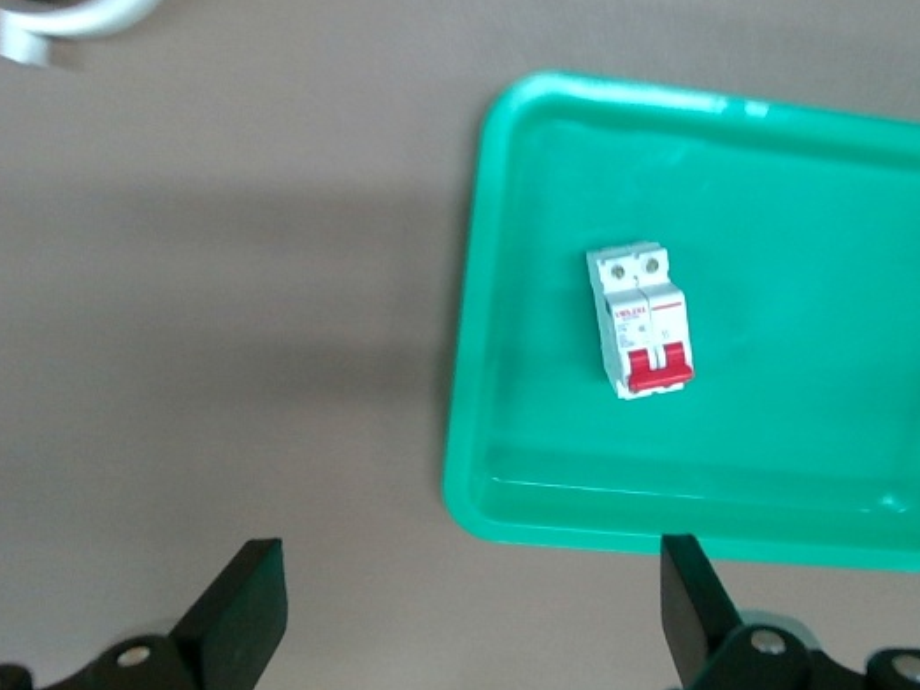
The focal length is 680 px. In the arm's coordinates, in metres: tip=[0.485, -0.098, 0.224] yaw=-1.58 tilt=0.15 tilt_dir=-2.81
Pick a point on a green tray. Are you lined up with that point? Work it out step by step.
Green tray: pixel (741, 443)
Going straight down, the gripper lands at: (473, 321)
Error right in the picture ≈ 0.162 m
Error up in the picture ≈ -0.091 m
Picture right, in the arm's axes = (cos(yaw), sin(yaw)) = (cos(-1.58), sin(-1.58)) = (-0.009, -1.000)
Picture up, in the arm's axes = (-sin(yaw), cos(yaw)) = (1.000, -0.009)
Move = error right * picture right + error up * picture up = 0.162 * (-0.009, -1.000) + (-0.091) * (1.000, -0.009) = (-0.092, -0.161) m
New position = tip + move = (0.485, -0.098) + (-0.092, -0.161) = (0.393, -0.259) m
Distance to move = sqrt((-0.092)^2 + (-0.161)^2) = 0.185 m
Lined up (within 0.02 m)? 0.185 >= 0.02, so no
